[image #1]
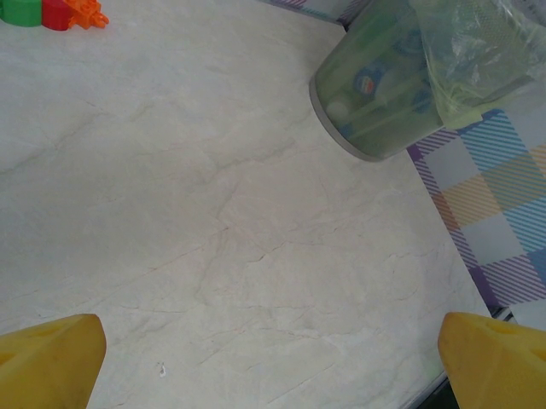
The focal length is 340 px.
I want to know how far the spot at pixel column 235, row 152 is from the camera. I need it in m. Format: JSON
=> {"result_m": 0.443}
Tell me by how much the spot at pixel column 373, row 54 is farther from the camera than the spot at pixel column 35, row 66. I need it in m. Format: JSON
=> {"result_m": 0.131}
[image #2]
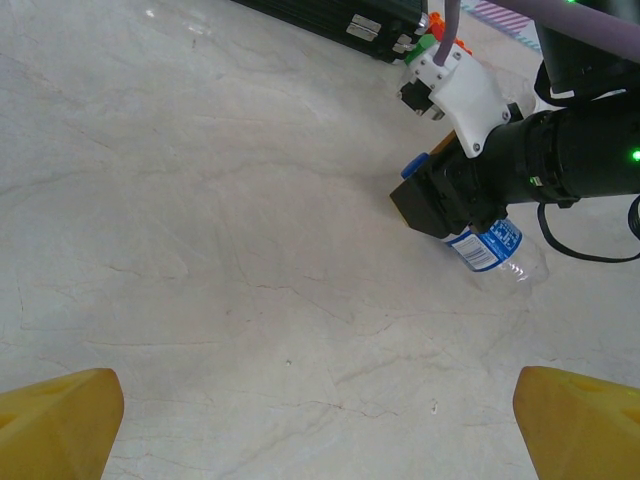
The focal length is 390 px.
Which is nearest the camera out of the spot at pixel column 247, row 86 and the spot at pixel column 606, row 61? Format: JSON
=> {"result": "spot at pixel column 606, row 61"}
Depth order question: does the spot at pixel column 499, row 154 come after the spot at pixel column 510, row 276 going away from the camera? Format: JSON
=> {"result": false}
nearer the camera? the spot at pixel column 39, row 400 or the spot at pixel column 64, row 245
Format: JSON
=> {"result": "spot at pixel column 39, row 400"}
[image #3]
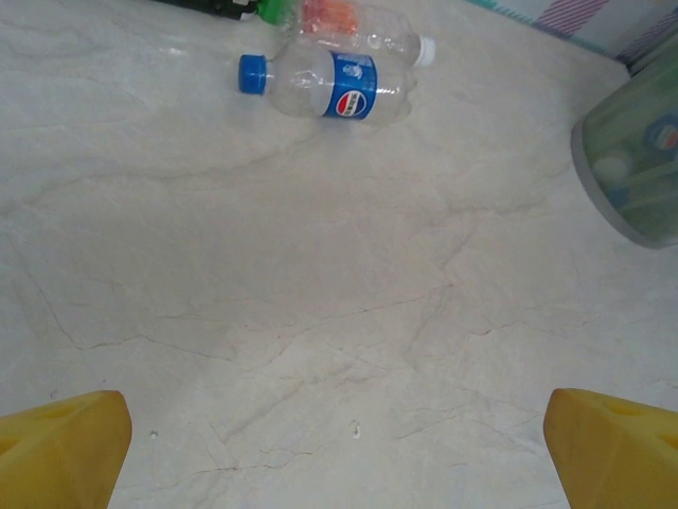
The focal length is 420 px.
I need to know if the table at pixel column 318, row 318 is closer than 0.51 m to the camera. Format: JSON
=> {"result": true}
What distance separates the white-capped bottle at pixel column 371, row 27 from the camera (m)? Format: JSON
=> {"result_m": 0.406}
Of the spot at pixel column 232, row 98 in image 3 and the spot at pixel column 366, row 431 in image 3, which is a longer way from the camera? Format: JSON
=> {"result": "spot at pixel column 232, row 98 in image 3"}
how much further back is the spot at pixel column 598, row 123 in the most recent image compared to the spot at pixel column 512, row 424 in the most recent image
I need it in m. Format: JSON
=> {"result_m": 0.168}
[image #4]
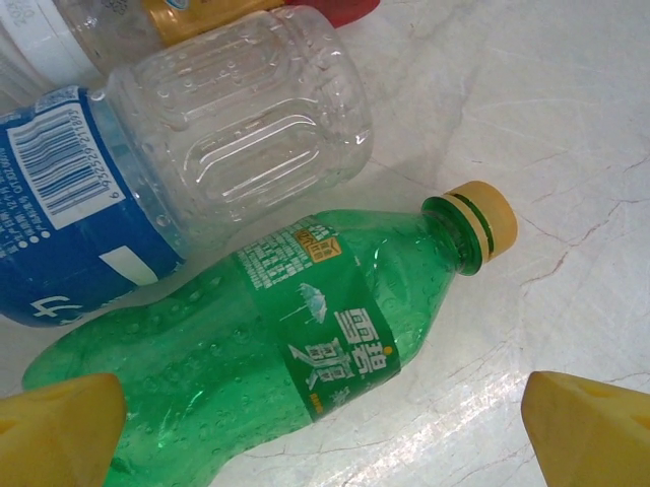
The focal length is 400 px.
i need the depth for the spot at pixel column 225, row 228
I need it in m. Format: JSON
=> {"result_m": 0.120}
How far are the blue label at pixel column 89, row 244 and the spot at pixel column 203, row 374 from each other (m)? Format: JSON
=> {"result_m": 0.045}
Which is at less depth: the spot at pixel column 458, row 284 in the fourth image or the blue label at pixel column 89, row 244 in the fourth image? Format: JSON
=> {"result": "blue label at pixel column 89, row 244 in the fourth image"}
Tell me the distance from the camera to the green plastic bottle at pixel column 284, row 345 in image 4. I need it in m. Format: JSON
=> {"result_m": 0.105}
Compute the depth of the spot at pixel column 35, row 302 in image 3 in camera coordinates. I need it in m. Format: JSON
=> {"result_m": 0.248}
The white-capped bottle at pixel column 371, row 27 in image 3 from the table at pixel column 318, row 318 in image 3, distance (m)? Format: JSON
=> {"result_m": 0.290}
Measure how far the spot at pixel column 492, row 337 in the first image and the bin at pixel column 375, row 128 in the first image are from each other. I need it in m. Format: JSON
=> {"result_m": 0.495}
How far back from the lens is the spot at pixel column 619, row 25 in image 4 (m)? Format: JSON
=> {"result_m": 0.201}
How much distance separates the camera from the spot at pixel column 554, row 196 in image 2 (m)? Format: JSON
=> {"result_m": 0.245}
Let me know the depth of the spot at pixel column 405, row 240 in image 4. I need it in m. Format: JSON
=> {"result_m": 0.130}
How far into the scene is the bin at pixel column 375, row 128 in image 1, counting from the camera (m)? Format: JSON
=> {"result_m": 0.528}
